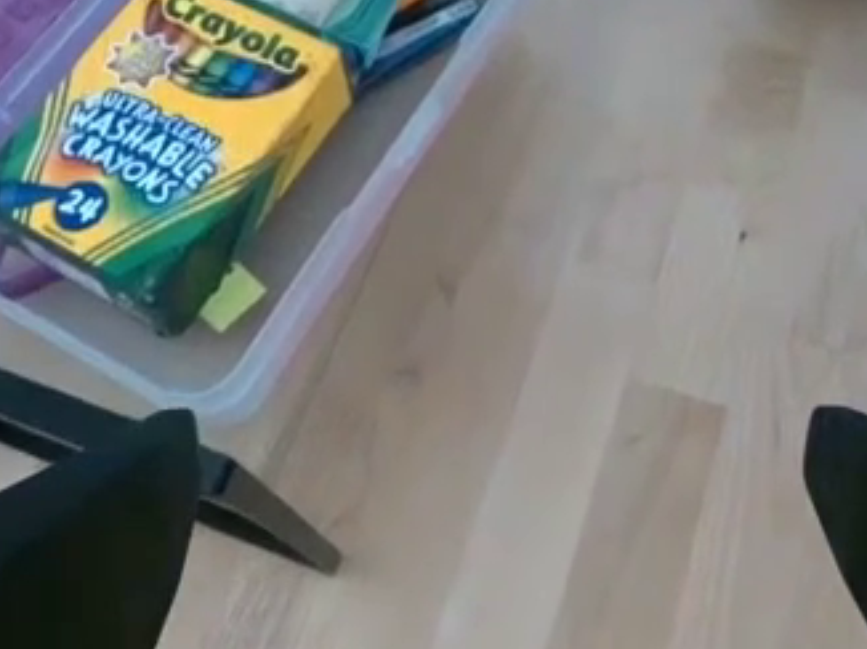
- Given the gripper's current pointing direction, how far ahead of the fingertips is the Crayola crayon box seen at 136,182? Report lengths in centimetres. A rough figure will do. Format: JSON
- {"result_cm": 15}
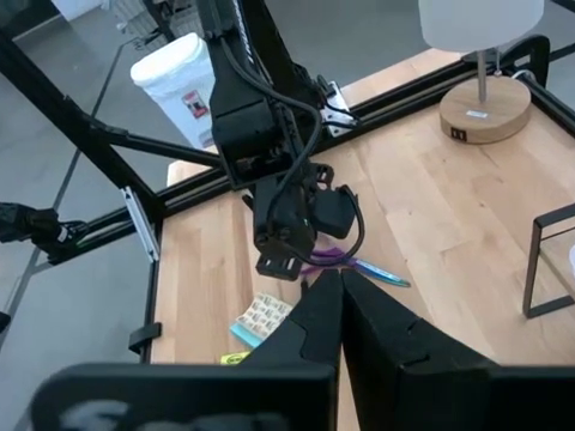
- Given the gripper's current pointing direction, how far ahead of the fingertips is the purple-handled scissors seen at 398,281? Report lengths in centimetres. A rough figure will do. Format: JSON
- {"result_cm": 37}
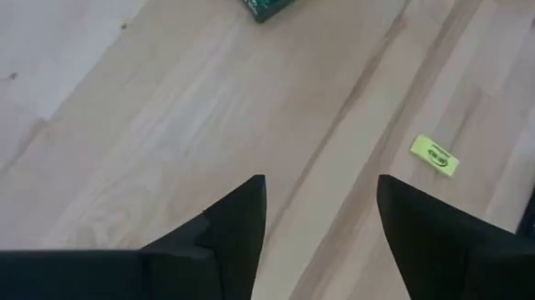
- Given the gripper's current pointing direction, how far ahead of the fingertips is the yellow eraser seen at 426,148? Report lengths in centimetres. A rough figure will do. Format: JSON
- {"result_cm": 17}
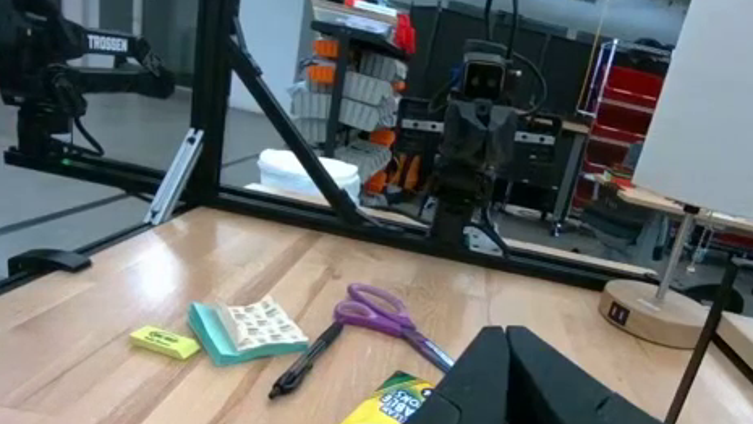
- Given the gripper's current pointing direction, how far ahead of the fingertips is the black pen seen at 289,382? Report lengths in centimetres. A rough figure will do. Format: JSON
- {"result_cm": 24}
